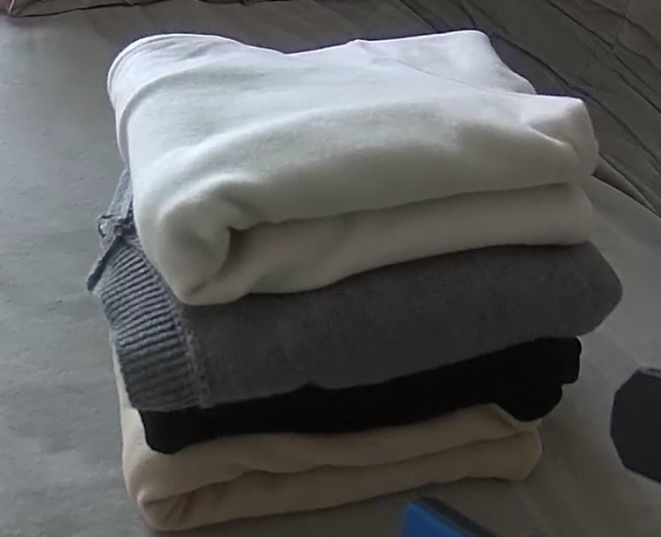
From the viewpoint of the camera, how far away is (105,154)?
1.485 feet

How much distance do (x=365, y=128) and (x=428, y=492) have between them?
17.0cm

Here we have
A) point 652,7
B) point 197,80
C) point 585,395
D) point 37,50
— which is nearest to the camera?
point 197,80

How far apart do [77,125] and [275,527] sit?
1.171ft

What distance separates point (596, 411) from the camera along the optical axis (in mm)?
340

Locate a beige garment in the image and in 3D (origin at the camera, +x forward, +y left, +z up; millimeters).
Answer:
(330, 467), at (268, -2, -83)

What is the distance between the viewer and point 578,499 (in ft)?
0.983

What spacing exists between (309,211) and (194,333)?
2.09 inches

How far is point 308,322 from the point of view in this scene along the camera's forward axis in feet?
0.697

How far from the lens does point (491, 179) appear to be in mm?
225

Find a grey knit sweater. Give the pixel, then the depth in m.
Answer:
(339, 334), 0.221 m

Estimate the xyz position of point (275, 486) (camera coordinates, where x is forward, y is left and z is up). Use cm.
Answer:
(26.1, 2.1, -9.0)

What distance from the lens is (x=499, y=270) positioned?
23.4cm

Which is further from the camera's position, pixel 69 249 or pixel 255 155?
pixel 69 249

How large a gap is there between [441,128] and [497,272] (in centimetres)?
5.5

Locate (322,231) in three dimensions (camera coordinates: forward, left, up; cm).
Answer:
(21.6, 0.3, 1.2)

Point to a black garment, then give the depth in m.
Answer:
(373, 397), 0.250 m

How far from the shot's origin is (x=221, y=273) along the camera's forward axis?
20.5cm

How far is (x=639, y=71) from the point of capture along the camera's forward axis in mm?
542

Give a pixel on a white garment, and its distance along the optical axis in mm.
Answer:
(339,153), 210 mm

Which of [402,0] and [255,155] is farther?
[402,0]
